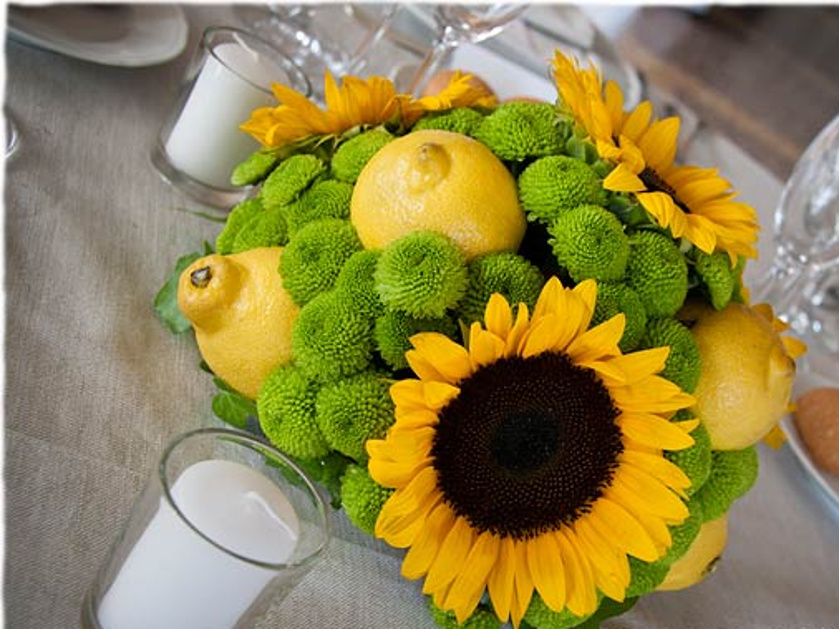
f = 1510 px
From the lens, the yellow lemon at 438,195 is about 52 centimetres away.
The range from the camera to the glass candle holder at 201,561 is 48 centimetres.
